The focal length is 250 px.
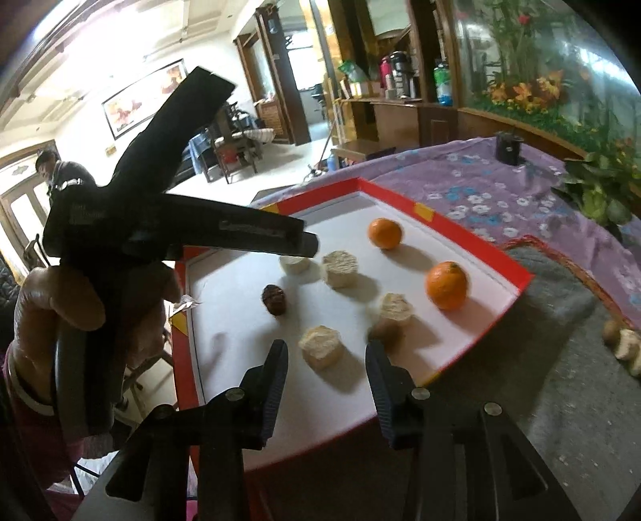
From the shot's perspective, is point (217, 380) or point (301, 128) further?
point (301, 128)

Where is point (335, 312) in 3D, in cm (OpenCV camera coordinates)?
(0.9, 2.1, 18.7)

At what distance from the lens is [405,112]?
1.187m

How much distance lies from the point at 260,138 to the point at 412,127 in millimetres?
2120

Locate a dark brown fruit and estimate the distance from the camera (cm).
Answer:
(275, 299), 18.4 cm

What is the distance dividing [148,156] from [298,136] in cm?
388.8

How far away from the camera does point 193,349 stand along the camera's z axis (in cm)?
18.0

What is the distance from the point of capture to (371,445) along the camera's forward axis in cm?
12.2

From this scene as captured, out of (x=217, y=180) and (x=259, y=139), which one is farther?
(x=217, y=180)

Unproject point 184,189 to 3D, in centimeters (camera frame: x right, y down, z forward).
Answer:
(-212.8, -148.0, 318.7)

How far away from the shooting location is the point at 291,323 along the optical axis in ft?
0.609

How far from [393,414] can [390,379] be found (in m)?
0.017

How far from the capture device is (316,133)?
3441 mm

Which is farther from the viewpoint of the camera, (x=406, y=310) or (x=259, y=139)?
(x=259, y=139)

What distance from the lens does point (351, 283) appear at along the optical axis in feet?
0.668

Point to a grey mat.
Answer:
[561,320]

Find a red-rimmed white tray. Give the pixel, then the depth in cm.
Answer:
[521, 276], 15.2 cm

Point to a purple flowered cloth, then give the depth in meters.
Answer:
(501, 192), 0.288 meters

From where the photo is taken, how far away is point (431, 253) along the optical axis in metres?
0.218

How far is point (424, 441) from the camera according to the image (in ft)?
0.178

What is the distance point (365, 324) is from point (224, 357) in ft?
0.357
